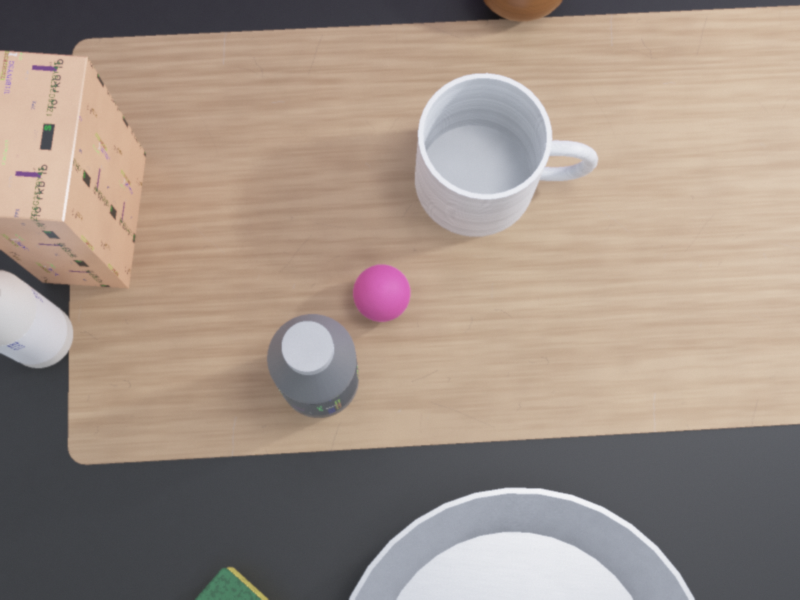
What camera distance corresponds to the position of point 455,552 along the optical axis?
72.5 cm

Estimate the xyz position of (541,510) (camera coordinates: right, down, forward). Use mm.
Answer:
(92, 138, 707)

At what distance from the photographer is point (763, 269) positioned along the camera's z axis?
775 mm

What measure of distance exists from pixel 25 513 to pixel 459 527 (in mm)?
293

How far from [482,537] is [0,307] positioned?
0.342 metres

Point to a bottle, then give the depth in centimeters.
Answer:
[314,365], 63.1 centimeters

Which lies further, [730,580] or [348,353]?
[730,580]

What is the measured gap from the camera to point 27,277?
76.8 cm

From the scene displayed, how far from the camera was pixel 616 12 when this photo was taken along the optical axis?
82.1cm

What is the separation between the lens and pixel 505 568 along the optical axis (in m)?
0.723

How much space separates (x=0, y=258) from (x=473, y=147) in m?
0.348

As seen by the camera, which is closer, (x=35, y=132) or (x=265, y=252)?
(x=35, y=132)

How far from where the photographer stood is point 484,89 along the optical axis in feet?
2.399

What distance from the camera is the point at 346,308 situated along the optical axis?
0.764 m

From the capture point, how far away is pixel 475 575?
0.722m

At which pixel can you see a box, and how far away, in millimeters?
(66,172), 616 millimeters

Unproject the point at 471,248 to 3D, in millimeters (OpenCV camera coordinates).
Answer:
(51, -37, 776)

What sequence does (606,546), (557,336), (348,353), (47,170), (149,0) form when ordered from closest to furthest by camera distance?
(47,170) < (348,353) < (606,546) < (557,336) < (149,0)

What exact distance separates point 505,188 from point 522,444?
184 mm
